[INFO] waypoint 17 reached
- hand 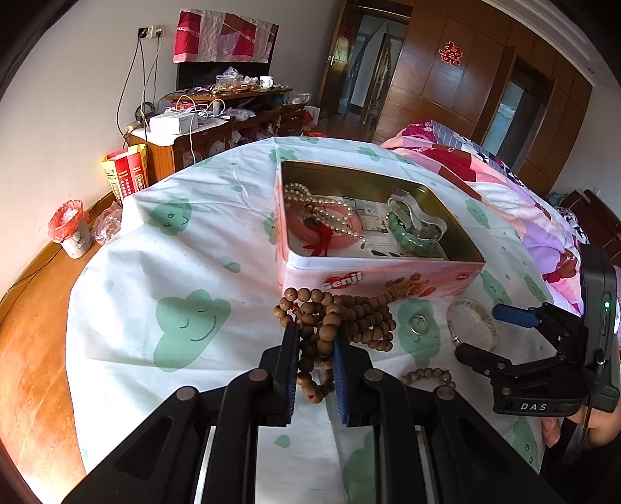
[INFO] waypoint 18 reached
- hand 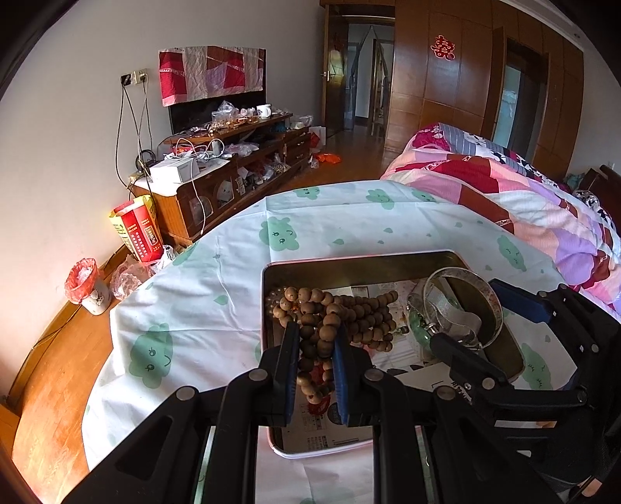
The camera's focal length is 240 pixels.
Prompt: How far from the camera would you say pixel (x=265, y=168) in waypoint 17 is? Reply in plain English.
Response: Pixel (x=265, y=168) in waypoint 17 has a depth from the camera of 297 mm.

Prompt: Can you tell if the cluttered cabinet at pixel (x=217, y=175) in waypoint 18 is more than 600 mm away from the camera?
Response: Yes.

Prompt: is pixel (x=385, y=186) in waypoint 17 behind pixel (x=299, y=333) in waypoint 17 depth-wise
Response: Yes.

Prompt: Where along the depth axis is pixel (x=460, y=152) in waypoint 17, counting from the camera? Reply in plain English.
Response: The distance from the camera to pixel (x=460, y=152) in waypoint 17 comes out to 762 mm.

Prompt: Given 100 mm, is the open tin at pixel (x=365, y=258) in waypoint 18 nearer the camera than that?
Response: No.

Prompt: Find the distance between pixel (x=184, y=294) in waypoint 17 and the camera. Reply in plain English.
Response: From where the picture was taken, pixel (x=184, y=294) in waypoint 17 is about 144 mm away.

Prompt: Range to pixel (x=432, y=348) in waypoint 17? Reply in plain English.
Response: Measured from the camera, pixel (x=432, y=348) in waypoint 17 is 169 mm away.

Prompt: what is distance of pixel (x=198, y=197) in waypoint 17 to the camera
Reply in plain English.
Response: From the lens, pixel (x=198, y=197) in waypoint 17 is about 221 mm away.

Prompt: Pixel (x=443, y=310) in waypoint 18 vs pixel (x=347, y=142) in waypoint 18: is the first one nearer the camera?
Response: Yes.

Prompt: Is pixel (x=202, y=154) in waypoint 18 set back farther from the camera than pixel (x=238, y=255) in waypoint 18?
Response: Yes.

